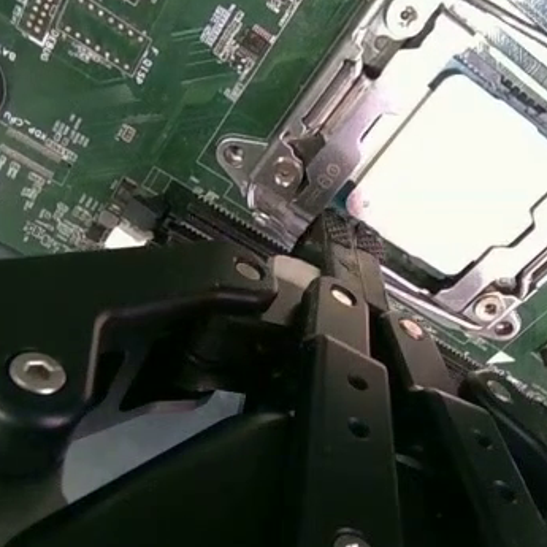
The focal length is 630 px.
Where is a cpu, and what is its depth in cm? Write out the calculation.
Pixel: (471, 172)
Opposite edges: (406, 251), (517, 111)
Size in the image = √((517 - 406)² + (251 - 111)²) = 179 px
Physical size ≈ 4.4 cm
Distance = focal length × physical size / size in the image = 630 × 4.4 / 179 = 15.5 cm
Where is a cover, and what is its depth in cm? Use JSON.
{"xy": [417, 70], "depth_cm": 13.9}
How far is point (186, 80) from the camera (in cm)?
15.0
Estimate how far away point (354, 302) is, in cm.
12.2
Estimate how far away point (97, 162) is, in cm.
16.4
